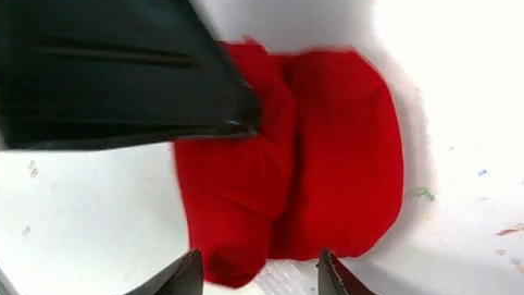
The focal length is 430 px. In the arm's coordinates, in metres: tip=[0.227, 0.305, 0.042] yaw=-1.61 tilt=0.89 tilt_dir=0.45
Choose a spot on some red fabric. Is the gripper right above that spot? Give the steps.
Red fabric: at (281, 195)
Where the gripper would land: (294, 250)
Error right in the image ≈ -0.001 m
Error up in the image ≈ 0.022 m
Image right, in the arm's axes = (cos(yaw), sin(yaw)) = (cos(-1.61), sin(-1.61)) = (-0.039, -0.999)
Image up, in the arm's axes = (-sin(yaw), cos(yaw)) = (0.999, -0.039)
Move = error right · image right + error up · image up = -0.001 · (-0.039, -0.999) + 0.022 · (0.999, -0.039) = (0.022, 0.000) m
Goal = tip + move = (0.227, 0.305) + (0.022, 0.000) = (0.249, 0.305) m
Distance to move = √(0.022² + 0.000²) = 0.022 m
Lined up (within 0.02 m)? 0.022 ≥ 0.02, so no
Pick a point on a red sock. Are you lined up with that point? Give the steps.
Red sock: at (346, 198)
Where the gripper would land: (294, 250)
Error right in the image ≈ 0.021 m
Error up in the image ≈ 0.022 m
Image right, in the arm's axes = (cos(yaw), sin(yaw)) = (cos(-1.61), sin(-1.61)) = (-0.039, -0.999)
Image up, in the arm's axes = (-sin(yaw), cos(yaw)) = (0.999, -0.039)
Move = error right · image right + error up · image up = 0.021 · (-0.039, -0.999) + 0.022 · (0.999, -0.039) = (0.021, -0.022) m
Goal = tip + move = (0.227, 0.305) + (0.021, -0.022) = (0.248, 0.283) m
Distance to move = √(0.021² + (-0.022)²) = 0.030 m
Lined up (within 0.02 m)? 0.030 ≥ 0.02, so no
